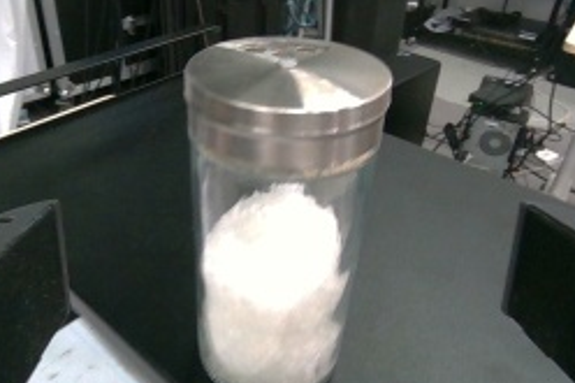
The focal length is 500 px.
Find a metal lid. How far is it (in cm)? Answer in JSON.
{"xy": [284, 96], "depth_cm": 10.6}
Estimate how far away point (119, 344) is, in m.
0.182
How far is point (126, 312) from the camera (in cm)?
18.7
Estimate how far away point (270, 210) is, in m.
0.116
